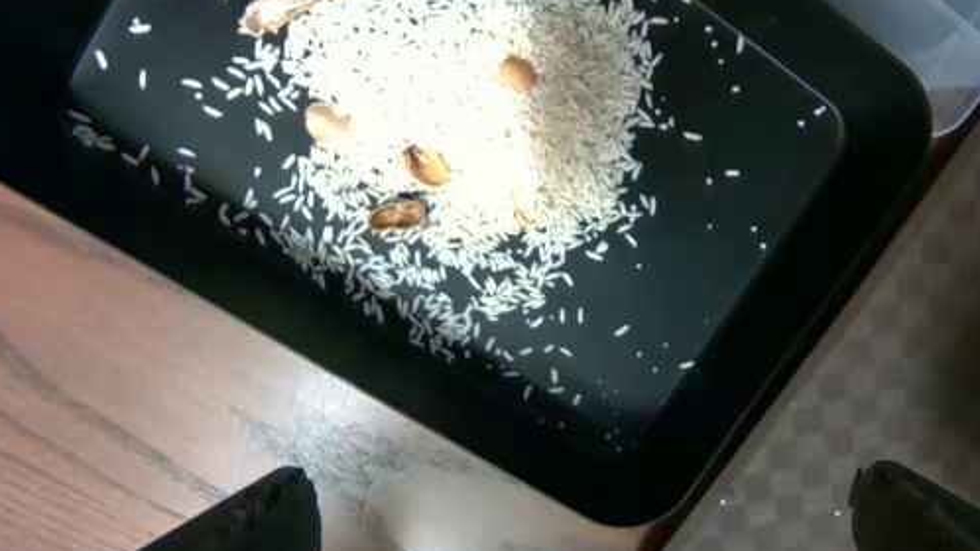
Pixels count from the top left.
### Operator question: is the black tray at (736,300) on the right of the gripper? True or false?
True

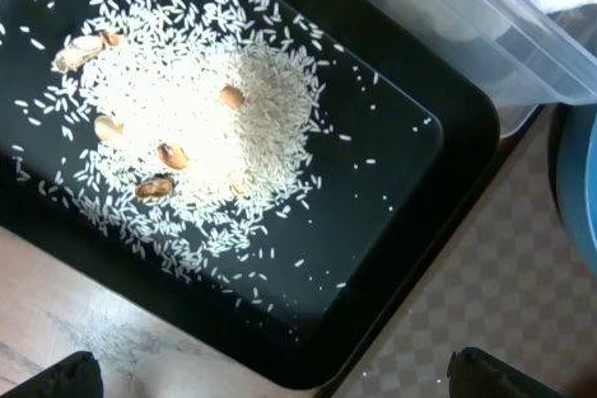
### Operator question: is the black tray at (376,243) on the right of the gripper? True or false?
True

